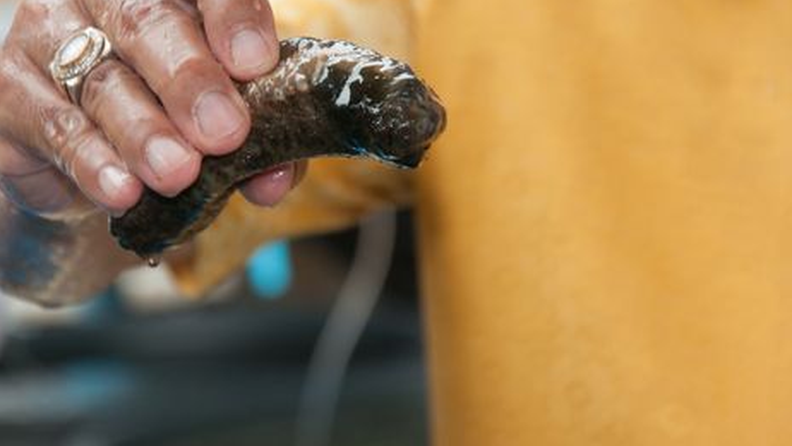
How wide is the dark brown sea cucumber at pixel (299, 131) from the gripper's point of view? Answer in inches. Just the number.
1.1
